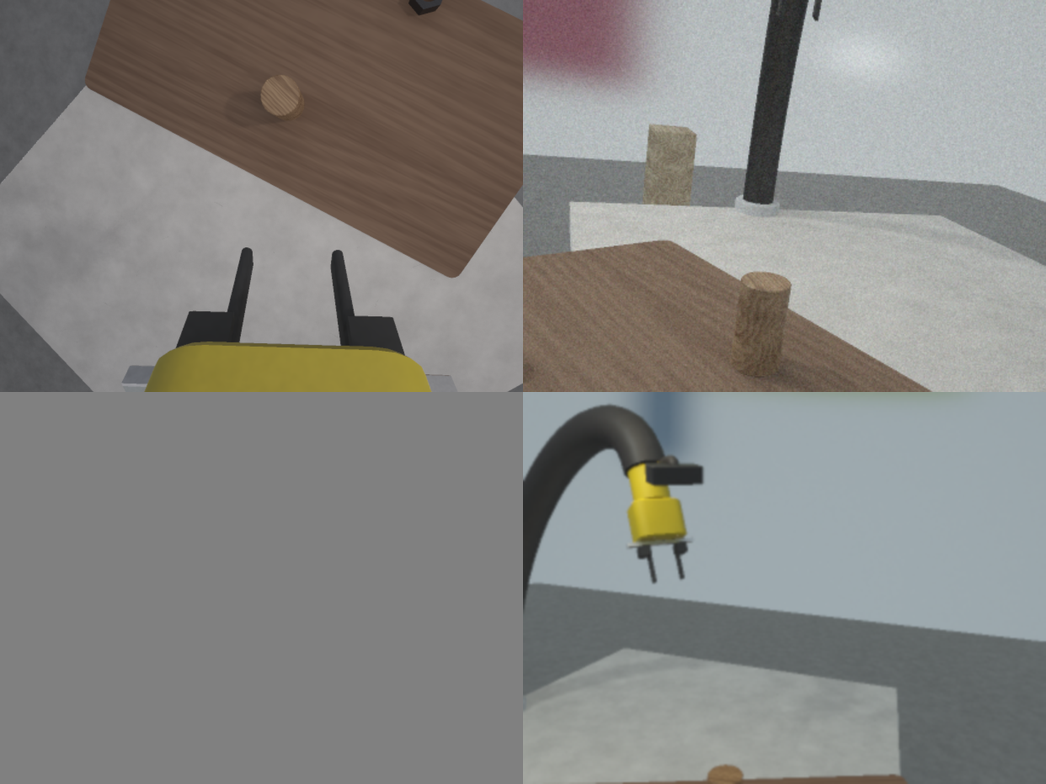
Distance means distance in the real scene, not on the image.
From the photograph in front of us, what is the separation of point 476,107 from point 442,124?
0.051m

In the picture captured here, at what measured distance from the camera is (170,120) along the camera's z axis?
1.648 ft

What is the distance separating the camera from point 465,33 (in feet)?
1.269

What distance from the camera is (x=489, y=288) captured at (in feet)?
1.442

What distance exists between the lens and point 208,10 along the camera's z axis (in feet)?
1.505

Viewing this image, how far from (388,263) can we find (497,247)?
0.546 ft

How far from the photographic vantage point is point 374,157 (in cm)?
44.2

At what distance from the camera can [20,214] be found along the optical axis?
0.600m

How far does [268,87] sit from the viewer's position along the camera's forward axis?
37.2 cm

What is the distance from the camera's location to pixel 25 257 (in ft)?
2.019

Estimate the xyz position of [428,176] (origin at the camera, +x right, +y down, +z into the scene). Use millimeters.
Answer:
(254, -30, 429)

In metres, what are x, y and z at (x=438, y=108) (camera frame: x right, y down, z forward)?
(0.260, -0.128, 0.410)

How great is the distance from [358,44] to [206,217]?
1.184 feet

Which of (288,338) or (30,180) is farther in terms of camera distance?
(30,180)

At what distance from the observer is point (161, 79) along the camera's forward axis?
493 millimetres

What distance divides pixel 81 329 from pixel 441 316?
662mm

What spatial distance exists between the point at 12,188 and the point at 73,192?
121 mm

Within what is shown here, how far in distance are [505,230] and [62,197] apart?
74.2cm

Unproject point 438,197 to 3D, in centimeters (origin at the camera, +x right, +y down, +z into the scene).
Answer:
(27.3, 0.2, 43.1)
